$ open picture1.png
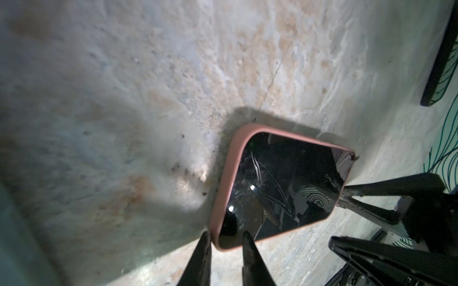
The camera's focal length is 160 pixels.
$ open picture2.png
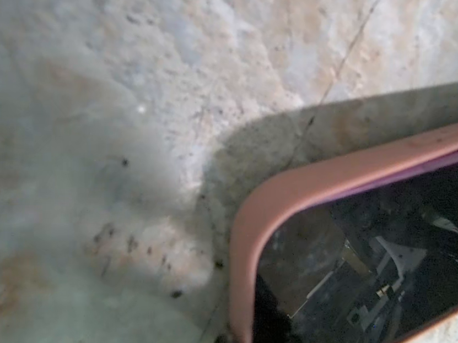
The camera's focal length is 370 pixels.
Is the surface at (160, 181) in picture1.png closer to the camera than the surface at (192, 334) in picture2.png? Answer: Yes.
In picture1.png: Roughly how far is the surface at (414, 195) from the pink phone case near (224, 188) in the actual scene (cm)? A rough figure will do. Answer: 19 cm.
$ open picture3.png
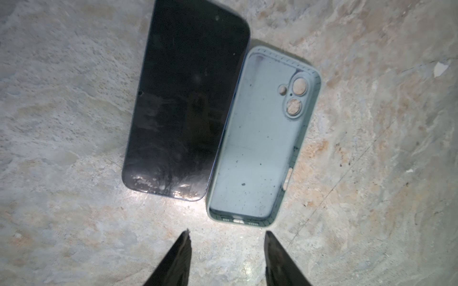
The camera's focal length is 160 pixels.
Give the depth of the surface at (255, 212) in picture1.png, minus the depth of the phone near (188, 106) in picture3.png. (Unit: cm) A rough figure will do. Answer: -3 cm.
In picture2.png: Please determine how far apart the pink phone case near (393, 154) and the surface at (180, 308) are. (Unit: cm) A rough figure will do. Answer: 6 cm.
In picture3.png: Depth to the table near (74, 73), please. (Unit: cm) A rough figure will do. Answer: 12 cm.
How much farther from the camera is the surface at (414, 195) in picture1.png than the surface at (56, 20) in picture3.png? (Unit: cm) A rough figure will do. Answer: 4 cm.
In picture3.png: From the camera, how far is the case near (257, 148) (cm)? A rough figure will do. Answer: 16 cm.
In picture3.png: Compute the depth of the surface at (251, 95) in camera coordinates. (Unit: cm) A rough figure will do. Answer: 15 cm.
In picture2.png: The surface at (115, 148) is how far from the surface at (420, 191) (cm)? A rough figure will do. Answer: 7 cm.
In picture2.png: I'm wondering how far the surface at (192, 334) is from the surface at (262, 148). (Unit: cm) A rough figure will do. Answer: 5 cm.
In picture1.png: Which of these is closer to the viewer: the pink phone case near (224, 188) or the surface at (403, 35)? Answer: The pink phone case near (224, 188).
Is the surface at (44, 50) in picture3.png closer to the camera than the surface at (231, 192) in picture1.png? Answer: No.
